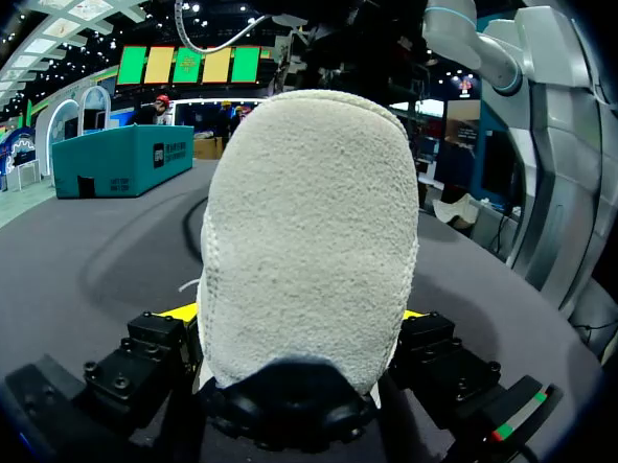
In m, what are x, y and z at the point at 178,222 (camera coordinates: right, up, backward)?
(-0.174, 0.012, -0.259)

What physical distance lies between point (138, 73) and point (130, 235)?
20.324 ft

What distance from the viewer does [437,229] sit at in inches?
13.93

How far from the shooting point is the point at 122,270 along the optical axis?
0.487ft

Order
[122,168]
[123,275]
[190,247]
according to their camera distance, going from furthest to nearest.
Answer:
[122,168] > [190,247] > [123,275]

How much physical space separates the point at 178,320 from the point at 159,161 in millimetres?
481

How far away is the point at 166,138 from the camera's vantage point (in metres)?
0.417

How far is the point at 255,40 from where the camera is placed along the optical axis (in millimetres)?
3735

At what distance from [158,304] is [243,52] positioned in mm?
5823

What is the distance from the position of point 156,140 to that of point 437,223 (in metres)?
0.617

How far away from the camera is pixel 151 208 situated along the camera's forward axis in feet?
0.955

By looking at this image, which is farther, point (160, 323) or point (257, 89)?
point (257, 89)

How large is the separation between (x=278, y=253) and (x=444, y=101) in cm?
463.4

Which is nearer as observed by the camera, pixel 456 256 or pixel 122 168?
pixel 456 256

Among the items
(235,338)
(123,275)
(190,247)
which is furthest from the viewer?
(190,247)

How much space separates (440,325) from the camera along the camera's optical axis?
0.069 m

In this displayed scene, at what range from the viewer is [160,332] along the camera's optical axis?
56mm

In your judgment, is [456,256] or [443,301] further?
[456,256]

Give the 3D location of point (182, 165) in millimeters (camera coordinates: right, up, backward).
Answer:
(-368, 191, -550)

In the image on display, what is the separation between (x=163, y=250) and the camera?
0.193 meters

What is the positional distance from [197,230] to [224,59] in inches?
223.18

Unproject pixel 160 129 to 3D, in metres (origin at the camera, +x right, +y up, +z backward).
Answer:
(-0.331, 0.229, -0.375)

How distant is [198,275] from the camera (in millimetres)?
170
